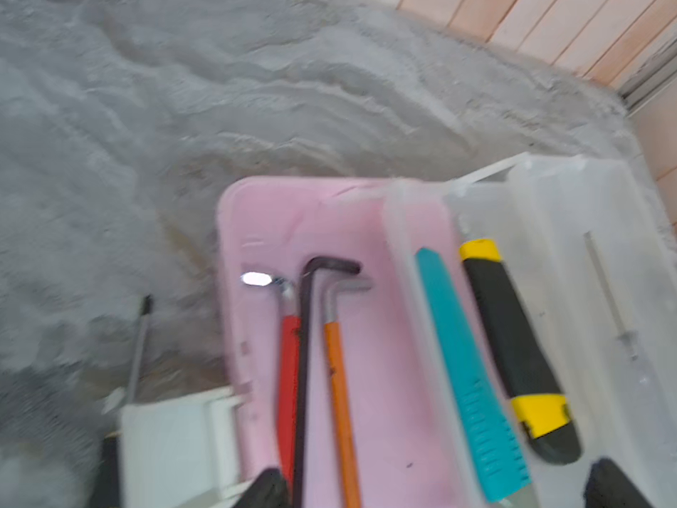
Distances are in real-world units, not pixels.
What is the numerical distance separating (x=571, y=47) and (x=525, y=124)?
0.190m

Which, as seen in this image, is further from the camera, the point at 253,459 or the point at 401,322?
the point at 401,322

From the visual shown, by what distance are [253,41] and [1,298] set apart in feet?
0.844

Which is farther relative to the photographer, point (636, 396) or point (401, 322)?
point (401, 322)

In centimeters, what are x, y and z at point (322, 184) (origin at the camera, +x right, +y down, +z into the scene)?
(-0.8, -4.3, 31.7)

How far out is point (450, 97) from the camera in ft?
1.652

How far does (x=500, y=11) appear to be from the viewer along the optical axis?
568 mm

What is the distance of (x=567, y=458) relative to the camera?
27.3cm

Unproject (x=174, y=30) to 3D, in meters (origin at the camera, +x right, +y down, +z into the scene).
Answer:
(-0.127, -0.170, 0.411)

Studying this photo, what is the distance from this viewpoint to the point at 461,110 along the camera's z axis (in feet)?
1.650

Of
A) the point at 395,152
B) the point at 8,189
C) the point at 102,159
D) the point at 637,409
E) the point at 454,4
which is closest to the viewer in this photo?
the point at 637,409

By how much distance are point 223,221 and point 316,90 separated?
20.0cm

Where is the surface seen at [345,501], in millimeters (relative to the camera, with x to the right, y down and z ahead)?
(8, 141, 310)

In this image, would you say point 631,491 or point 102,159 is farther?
point 102,159

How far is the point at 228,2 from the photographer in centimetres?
44.3

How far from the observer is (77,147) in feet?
1.148

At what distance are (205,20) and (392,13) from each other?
21.2cm

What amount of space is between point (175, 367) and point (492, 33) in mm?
529

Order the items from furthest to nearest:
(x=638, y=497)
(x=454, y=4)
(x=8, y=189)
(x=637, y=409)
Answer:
(x=454, y=4) > (x=8, y=189) > (x=637, y=409) > (x=638, y=497)

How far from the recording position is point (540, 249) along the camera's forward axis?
0.315m

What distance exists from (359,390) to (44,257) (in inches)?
8.00

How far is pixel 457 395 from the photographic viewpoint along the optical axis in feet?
0.887

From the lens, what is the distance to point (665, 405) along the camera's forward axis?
27.3 centimetres
